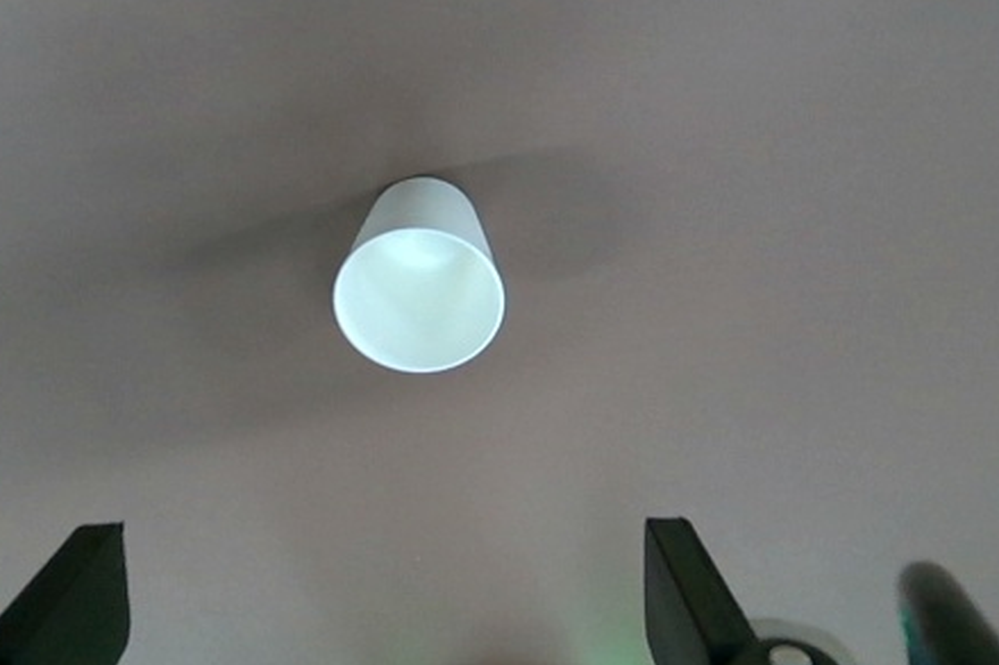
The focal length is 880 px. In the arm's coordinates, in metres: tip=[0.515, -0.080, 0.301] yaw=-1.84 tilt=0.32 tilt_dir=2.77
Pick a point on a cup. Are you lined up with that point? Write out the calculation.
Cup: at (396, 314)
Going straight down, the gripper lands at: (433, 81)
Gap right in the image ~ -0.018 m
Gap up in the image ~ -0.098 m
Image right, in the arm's axes = (cos(yaw), sin(yaw)) = (cos(-1.84), sin(-1.84)) = (-0.266, -0.964)
Image up, in the arm's axes = (-sin(yaw), cos(yaw)) = (0.964, -0.266)
Move = gap right * image right + gap up * image up = -0.018 * (-0.266, -0.964) + (-0.098) * (0.964, -0.266) = (-0.090, 0.043) m
New position = tip + move = (0.515, -0.080) + (-0.090, 0.043) = (0.425, -0.037) m
Distance to move = sqrt((-0.090)**2 + 0.043**2) = 0.100 m
Lined up (within 0.02 m)? 0.100 >= 0.02, so no
